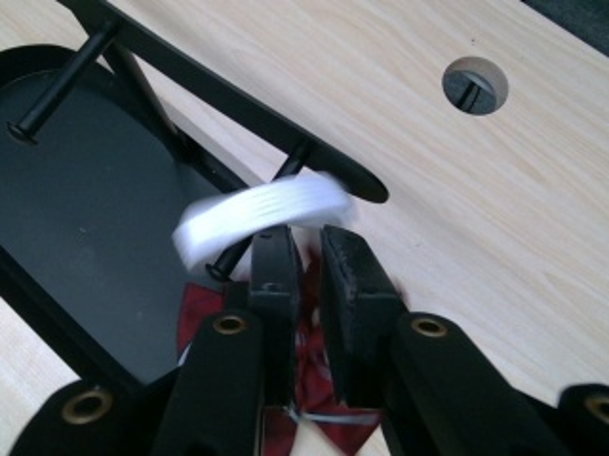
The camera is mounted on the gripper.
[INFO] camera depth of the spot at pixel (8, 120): 29.2 cm
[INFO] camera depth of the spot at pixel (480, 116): 32.4 cm
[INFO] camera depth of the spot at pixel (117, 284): 27.5 cm
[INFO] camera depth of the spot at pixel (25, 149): 28.9 cm
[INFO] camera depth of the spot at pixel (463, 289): 29.3 cm
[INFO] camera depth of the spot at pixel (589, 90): 33.4 cm
